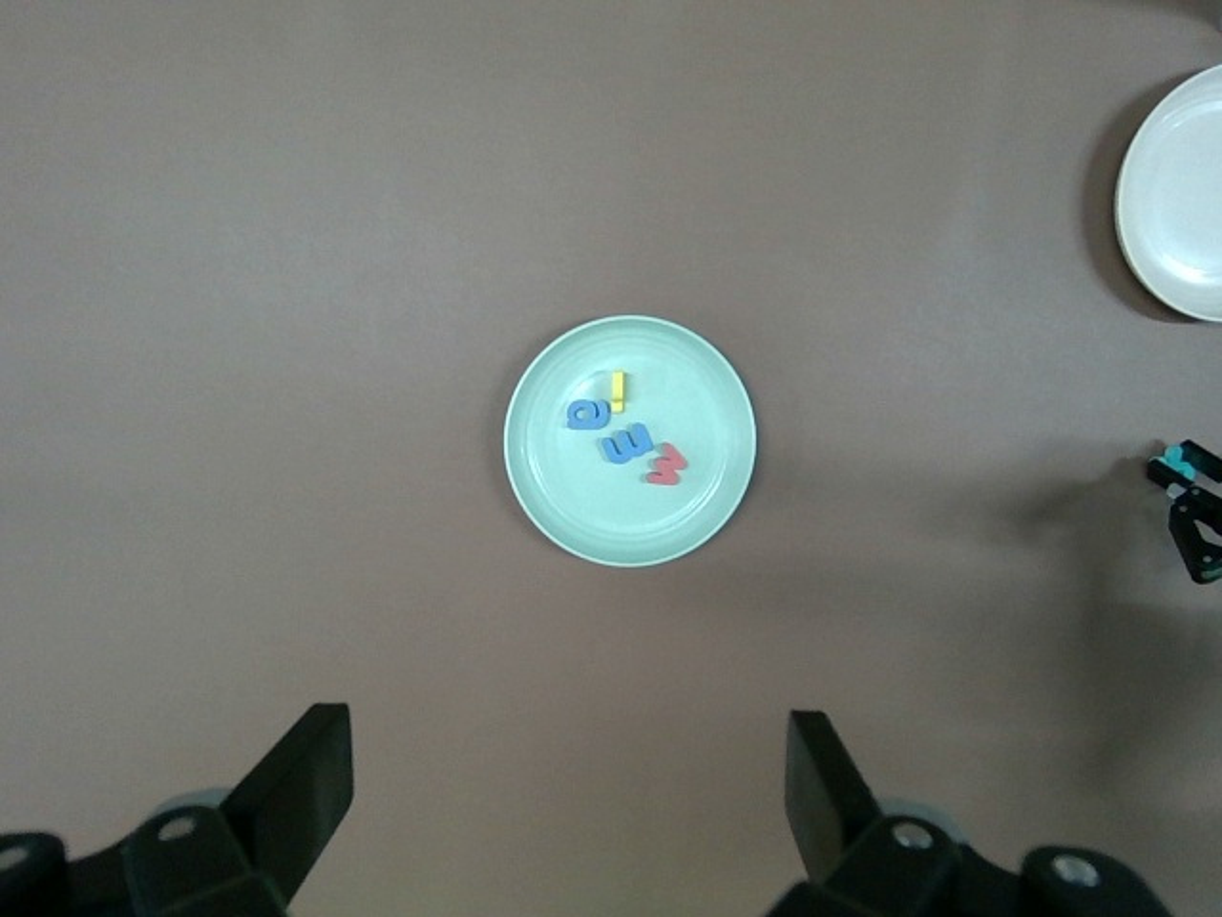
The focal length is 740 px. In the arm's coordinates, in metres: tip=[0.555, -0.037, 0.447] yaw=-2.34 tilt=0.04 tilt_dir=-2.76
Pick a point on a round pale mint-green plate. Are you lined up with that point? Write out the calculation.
Round pale mint-green plate: at (592, 505)
Spot straight below the gripper: (585, 486)
Gap right in the image: about 0.006 m
Gap up in the image: about -0.016 m
Image right, in the arm's axes = (cos(yaw), sin(yaw)) = (cos(-2.34), sin(-2.34)) = (-0.696, -0.718)
Image up, in the arm's axes = (-sin(yaw), cos(yaw)) = (0.718, -0.696)
Move = gap right * image right + gap up * image up = 0.006 * (-0.696, -0.718) + (-0.016) * (0.718, -0.696) = (-0.016, 0.007) m
Goal = tip + move = (0.555, -0.037) + (-0.016, 0.007) = (0.539, -0.030) m
Length of the move = sqrt((-0.016)^2 + 0.007^2) = 0.017 m
Lined up (within 0.02 m)? 0.017 < 0.02, so yes
